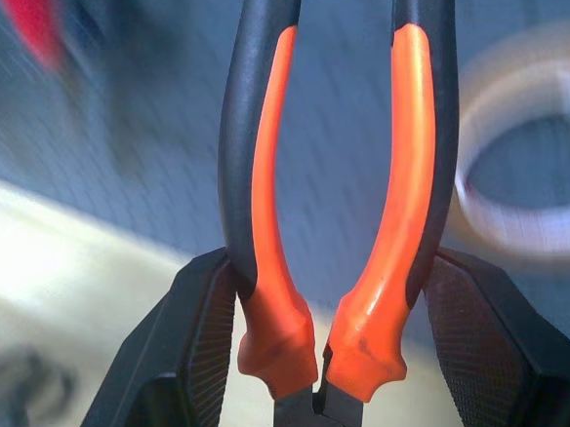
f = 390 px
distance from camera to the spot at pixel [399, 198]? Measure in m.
0.080 m
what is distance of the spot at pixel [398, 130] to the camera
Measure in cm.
8.0 cm
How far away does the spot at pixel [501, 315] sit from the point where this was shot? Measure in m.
0.066 m
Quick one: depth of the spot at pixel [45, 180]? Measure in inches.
14.5 in
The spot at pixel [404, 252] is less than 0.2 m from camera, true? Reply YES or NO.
YES
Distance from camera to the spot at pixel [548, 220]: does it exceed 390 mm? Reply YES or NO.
NO
